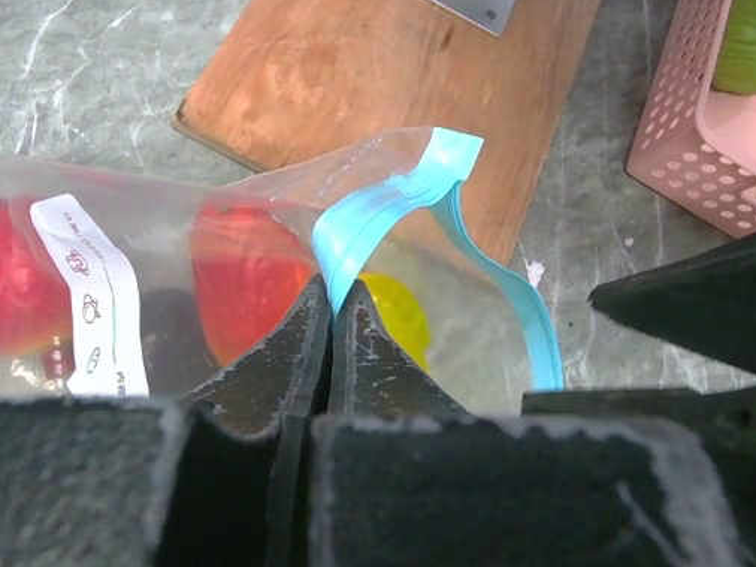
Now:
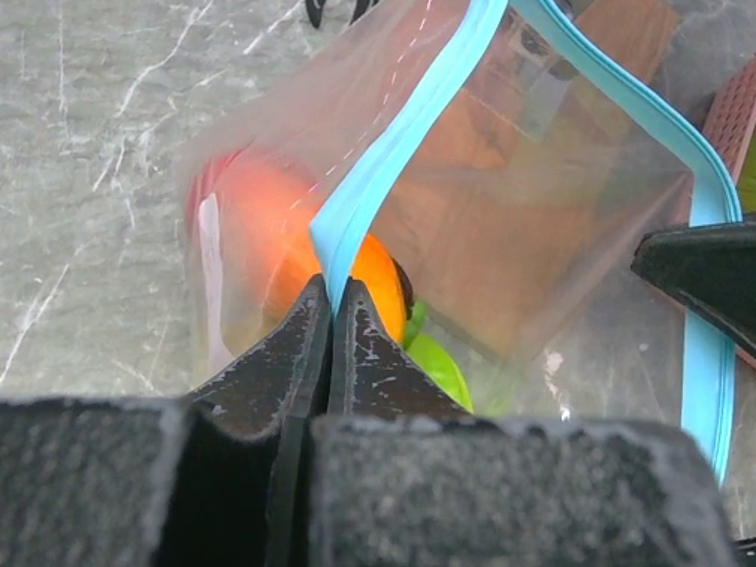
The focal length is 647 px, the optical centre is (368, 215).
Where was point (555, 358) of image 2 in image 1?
[535, 269]
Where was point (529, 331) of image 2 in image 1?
[506, 246]
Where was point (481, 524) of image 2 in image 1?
on the gripper
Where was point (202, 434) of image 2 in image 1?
on the gripper
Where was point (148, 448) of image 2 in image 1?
on the gripper
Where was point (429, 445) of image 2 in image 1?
on the gripper
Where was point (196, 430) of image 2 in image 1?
on the gripper
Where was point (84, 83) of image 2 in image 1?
out of view
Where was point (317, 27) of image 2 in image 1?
out of view
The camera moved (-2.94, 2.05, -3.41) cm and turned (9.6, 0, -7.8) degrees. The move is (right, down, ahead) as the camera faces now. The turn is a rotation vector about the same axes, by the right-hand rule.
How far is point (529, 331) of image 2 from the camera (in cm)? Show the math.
Match in image 1: (506, 246)
Lens distortion: small
Corrected for the turn = (506, 246) rotated by (-9.6, 0, 7.8) degrees = (496, 375)
Disparity in y = 375 - 331 = 44 px
Pixels from centre = 375 - 215 = 160 px
Depth = (focal length * move down - pixels from centre * move ahead) / disparity = (647 * 2.05 - 160 * (-3.41)) / 44 = (1326.35 - (-545.6)) / 44 = 1871.95 / 44 = 42.5 cm
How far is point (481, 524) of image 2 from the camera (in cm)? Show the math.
Match in image 1: it moves with the camera, so can't triangulate
Depth by eye ≈ 3.0 cm
